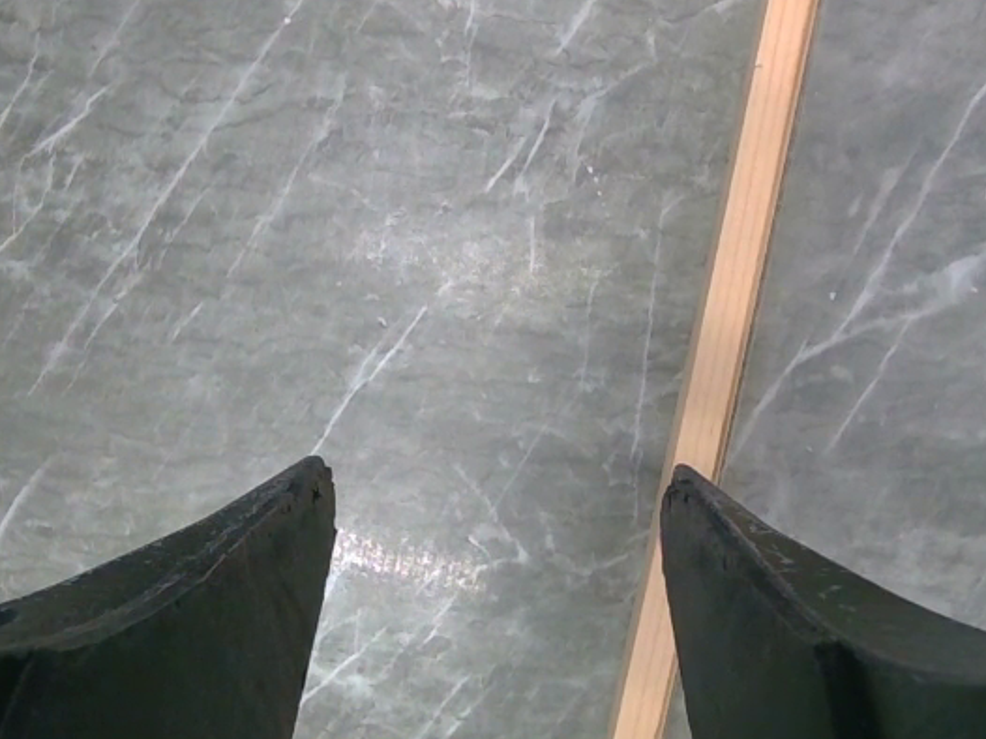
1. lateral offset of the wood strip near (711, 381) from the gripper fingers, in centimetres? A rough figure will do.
Should be 7 centimetres right.
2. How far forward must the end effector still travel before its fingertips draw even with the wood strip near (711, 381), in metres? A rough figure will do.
0.11 metres ahead.
